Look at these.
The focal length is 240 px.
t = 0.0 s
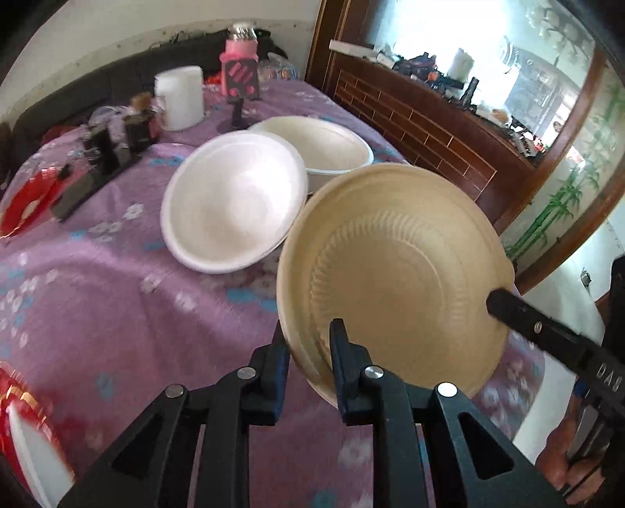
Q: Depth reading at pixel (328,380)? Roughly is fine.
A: Approximately 10 centimetres
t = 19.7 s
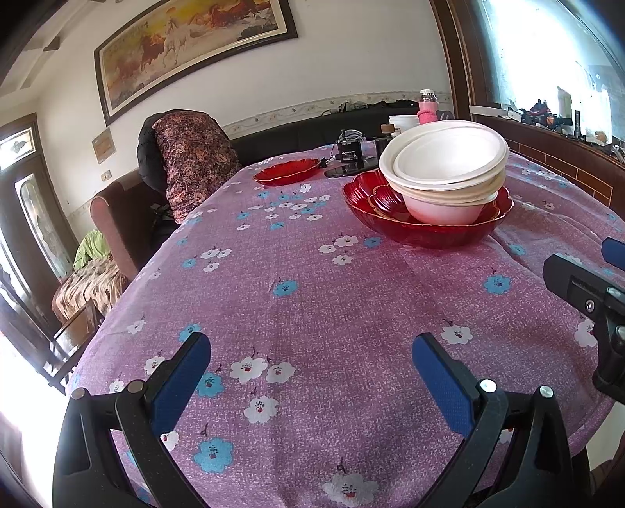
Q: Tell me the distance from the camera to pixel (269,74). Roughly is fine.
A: Approximately 139 centimetres
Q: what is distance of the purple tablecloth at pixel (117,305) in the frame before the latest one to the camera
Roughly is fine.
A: Approximately 16 centimetres
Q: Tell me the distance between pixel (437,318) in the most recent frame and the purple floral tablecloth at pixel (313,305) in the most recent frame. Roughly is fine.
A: Approximately 10 centimetres
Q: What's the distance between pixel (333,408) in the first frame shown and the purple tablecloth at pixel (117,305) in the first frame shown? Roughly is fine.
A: Approximately 20 centimetres
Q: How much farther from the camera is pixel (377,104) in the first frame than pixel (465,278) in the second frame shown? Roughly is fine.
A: 72 centimetres
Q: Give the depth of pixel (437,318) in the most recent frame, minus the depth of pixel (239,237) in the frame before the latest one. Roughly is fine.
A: -6 centimetres
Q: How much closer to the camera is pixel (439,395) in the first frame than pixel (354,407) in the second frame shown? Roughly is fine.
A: 5 centimetres
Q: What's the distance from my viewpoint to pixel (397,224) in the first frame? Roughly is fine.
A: Approximately 15 centimetres
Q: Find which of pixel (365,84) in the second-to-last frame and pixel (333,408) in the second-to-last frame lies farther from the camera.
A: Pixel (365,84) in the second-to-last frame
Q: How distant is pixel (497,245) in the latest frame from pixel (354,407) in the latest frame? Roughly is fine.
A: Approximately 22 centimetres
